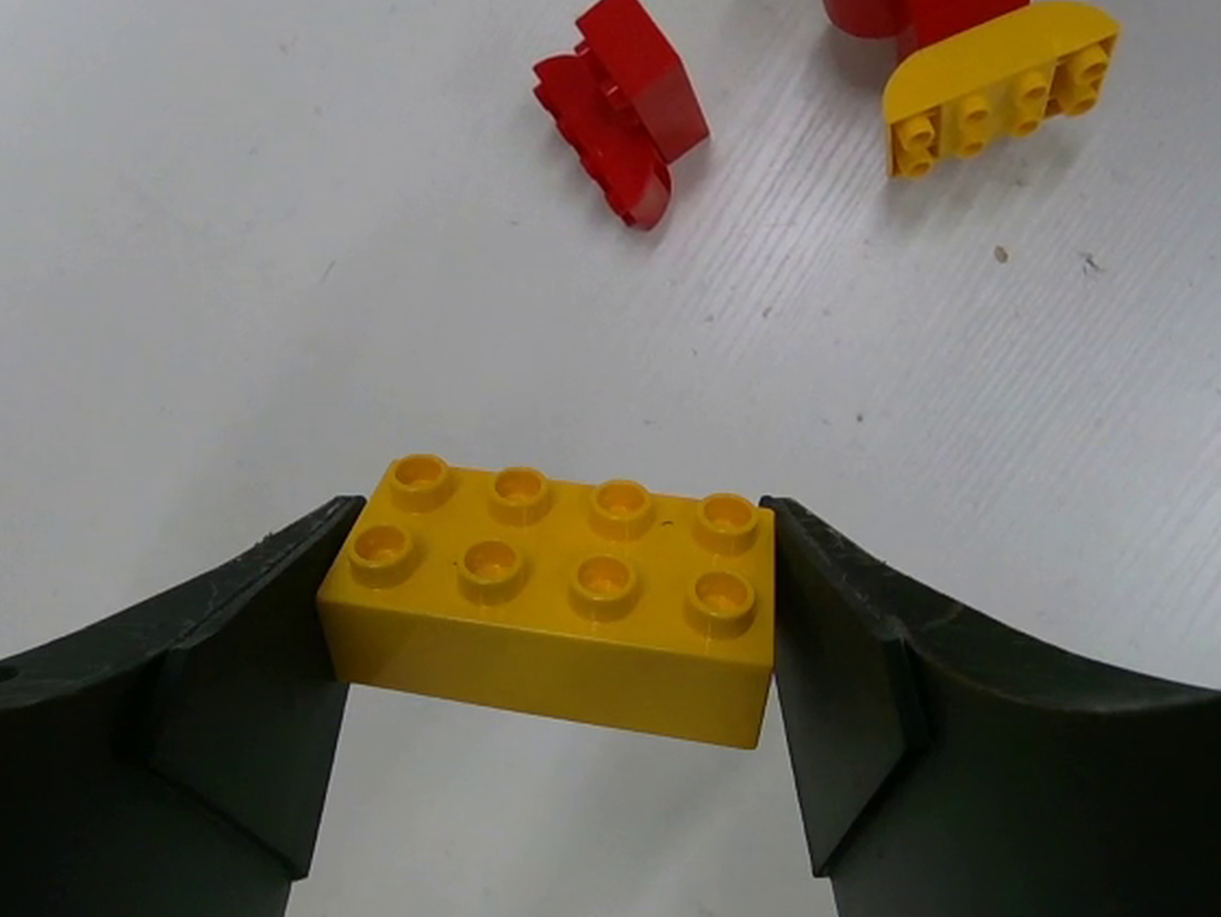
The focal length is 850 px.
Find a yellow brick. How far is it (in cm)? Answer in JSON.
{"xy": [613, 605], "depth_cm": 11.1}
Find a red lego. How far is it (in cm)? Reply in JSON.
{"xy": [618, 96], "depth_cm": 25.8}
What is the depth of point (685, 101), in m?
0.27
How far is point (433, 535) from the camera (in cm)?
12.7
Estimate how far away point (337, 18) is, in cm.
35.0
